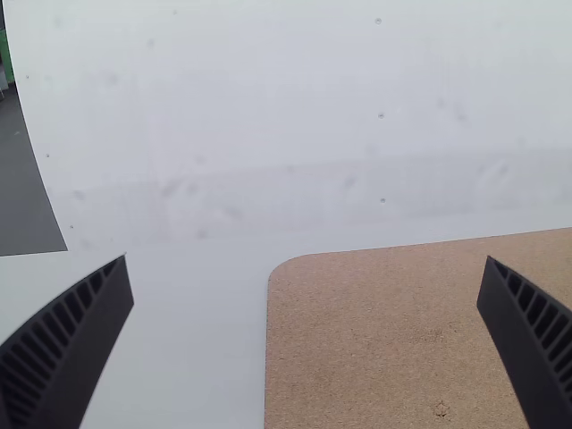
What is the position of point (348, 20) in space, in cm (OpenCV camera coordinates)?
(5.5, -27.8, 62.2)

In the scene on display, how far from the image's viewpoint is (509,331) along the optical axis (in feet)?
0.366

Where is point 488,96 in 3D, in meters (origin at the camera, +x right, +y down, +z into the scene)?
(0.281, -0.197, 0.702)

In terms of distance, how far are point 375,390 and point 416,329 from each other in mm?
68

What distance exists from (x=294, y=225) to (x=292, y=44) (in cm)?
31.3

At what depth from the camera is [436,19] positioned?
0.621 meters

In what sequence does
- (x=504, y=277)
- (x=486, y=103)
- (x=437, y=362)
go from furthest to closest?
(x=486, y=103) → (x=437, y=362) → (x=504, y=277)

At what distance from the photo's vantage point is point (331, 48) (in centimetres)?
64.8

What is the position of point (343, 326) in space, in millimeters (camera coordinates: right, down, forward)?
(28, 82, 384)

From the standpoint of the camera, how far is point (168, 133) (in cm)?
71.3

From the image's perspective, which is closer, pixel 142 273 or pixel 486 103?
pixel 142 273

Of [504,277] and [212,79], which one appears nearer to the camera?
[504,277]

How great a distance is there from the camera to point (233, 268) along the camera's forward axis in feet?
1.507

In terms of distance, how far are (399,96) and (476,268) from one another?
35.8 cm

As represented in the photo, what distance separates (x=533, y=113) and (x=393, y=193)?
0.916 ft

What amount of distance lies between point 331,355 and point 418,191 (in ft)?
1.633

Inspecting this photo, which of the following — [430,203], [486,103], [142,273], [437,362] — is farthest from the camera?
[430,203]

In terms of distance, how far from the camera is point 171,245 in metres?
0.499

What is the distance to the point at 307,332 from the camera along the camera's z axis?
0.381 metres

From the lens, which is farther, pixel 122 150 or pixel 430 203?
pixel 430 203

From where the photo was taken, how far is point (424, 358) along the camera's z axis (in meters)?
0.346

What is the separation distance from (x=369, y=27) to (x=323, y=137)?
188mm

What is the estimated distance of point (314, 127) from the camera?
726 mm
